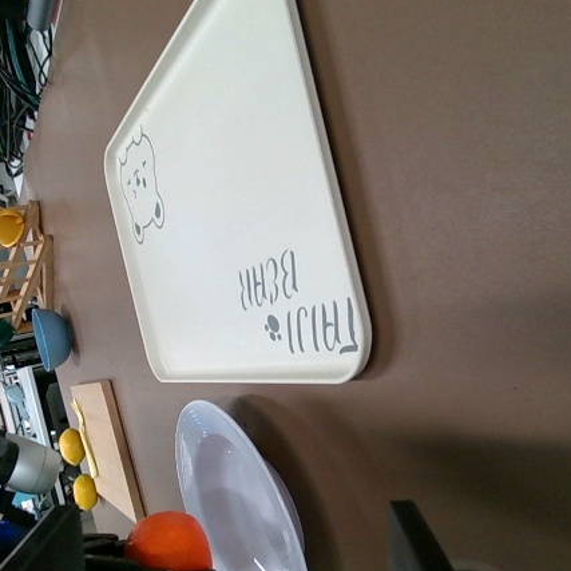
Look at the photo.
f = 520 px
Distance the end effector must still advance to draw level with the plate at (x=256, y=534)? 26.5 centimetres
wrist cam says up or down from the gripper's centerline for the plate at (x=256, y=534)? Down
